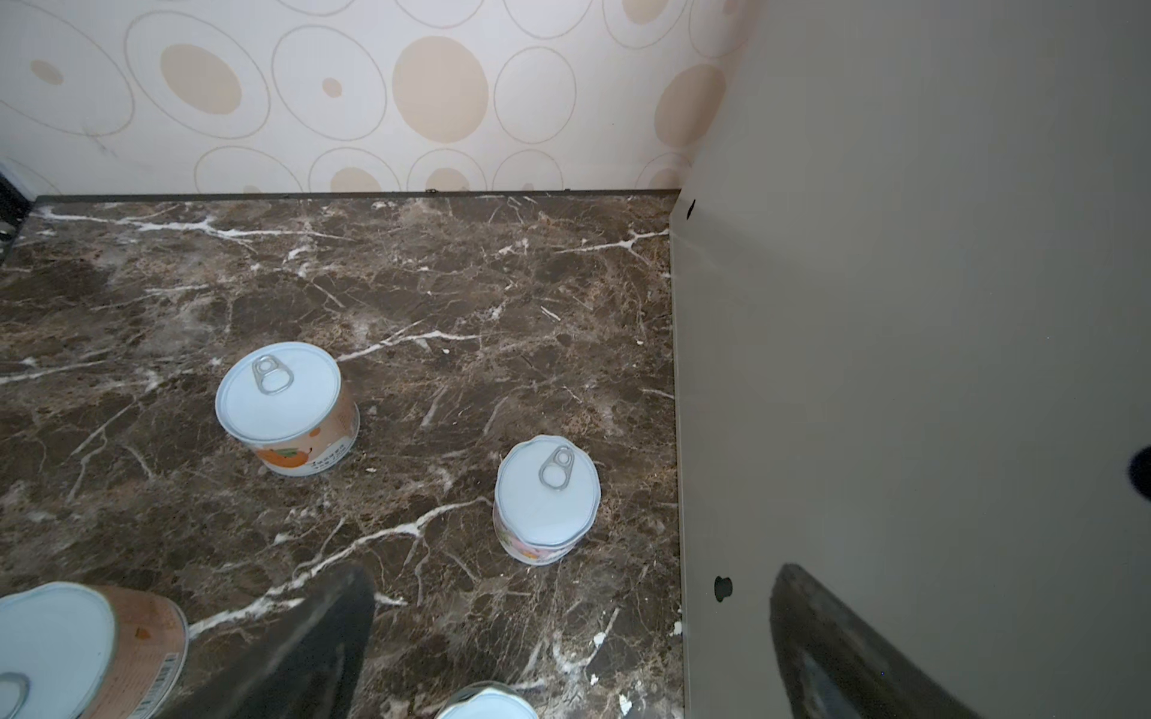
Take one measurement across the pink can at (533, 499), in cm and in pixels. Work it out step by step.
Physical size: about 7.3 cm
Edge pixels: (494, 498), (599, 503)
Apparent size = sqrt((599 - 494)^2 + (503 - 498)^2) = 105 px
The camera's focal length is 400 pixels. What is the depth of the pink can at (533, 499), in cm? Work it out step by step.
Distance = focal length * physical size / apparent size = 400 * 7.3 / 105 = 27.8 cm
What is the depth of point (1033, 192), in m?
0.14
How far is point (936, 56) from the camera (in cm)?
18.2
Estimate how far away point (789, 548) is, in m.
0.22
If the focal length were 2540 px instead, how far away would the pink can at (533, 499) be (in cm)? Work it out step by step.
Distance = focal length * physical size / apparent size = 2540 * 7.3 / 105 = 176.6 cm
